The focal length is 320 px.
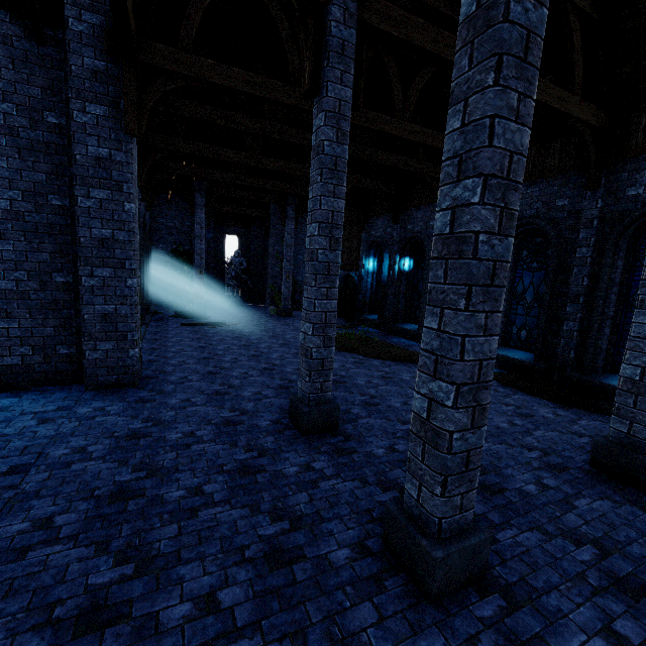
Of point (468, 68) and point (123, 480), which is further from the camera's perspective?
point (123, 480)

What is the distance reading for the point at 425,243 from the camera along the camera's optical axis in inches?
528

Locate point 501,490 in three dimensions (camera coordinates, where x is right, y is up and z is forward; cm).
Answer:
(245, -229, 443)

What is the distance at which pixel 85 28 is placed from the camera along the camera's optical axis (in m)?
5.95

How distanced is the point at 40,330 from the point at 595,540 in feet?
32.2

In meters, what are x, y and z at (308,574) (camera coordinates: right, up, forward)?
(-0.14, -2.35, 3.01)

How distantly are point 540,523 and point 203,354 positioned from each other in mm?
9169

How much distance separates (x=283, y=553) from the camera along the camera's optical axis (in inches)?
127

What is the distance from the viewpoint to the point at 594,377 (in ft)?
26.7

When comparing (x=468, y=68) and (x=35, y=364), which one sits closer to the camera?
(x=468, y=68)

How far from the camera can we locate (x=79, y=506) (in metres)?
3.68

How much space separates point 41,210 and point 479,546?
901 cm

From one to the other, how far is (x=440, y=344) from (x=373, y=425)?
3.79 m

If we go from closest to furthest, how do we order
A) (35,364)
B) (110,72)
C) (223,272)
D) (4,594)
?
(4,594) → (110,72) → (35,364) → (223,272)

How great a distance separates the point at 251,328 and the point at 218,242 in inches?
486

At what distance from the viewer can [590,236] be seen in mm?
8273

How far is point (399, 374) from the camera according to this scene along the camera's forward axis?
371 inches

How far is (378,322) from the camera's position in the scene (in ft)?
53.6

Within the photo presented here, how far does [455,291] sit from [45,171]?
8.09 metres

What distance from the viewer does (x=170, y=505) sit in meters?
3.78

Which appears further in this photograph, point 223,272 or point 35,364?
point 223,272

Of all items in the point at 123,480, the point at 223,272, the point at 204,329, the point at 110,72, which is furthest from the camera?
the point at 223,272

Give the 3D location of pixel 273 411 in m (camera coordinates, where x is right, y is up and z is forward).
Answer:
(-1.00, -1.77, 6.47)
